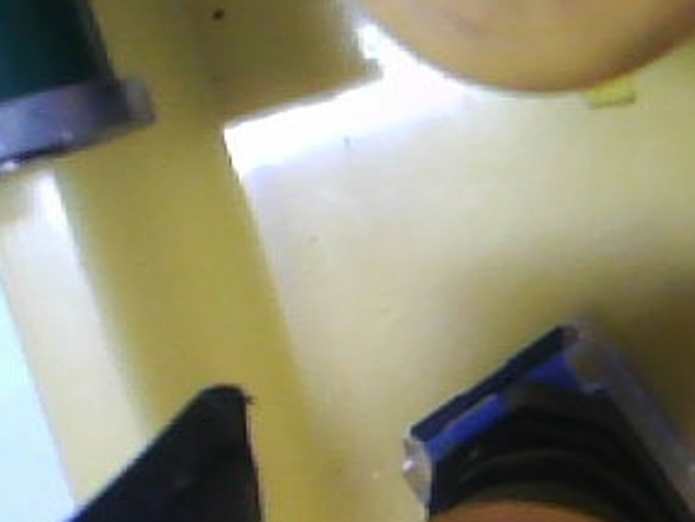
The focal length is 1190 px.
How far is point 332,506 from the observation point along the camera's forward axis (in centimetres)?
19.5

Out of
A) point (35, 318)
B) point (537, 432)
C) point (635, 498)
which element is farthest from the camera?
point (35, 318)

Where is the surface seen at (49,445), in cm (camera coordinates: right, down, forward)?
(-4.8, 3.0, 20.9)

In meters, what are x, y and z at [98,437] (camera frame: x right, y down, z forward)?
(-0.033, 0.024, 0.172)

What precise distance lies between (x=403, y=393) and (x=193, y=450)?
8.5cm

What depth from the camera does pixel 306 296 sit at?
0.191 m

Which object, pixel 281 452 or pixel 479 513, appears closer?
pixel 479 513

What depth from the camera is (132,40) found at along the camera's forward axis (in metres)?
0.180

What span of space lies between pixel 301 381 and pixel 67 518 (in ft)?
0.328

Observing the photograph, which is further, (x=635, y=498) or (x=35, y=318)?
(x=35, y=318)

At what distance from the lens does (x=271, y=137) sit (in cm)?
18.8

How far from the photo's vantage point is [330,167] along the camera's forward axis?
0.612ft

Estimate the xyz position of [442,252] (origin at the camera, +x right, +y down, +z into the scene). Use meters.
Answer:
(0.015, -0.001, 0.185)

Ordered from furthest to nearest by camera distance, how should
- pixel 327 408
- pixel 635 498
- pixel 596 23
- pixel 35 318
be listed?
1. pixel 327 408
2. pixel 35 318
3. pixel 635 498
4. pixel 596 23

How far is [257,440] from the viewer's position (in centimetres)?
18.8

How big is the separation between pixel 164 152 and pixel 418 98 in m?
0.039

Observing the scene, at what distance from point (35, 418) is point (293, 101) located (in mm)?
69

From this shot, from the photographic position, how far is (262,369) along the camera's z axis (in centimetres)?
19.1

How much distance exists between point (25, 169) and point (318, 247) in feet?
0.148

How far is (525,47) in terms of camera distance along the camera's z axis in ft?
0.339

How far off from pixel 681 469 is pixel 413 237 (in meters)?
0.053

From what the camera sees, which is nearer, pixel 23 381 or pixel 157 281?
pixel 157 281

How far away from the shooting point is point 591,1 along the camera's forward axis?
0.332ft
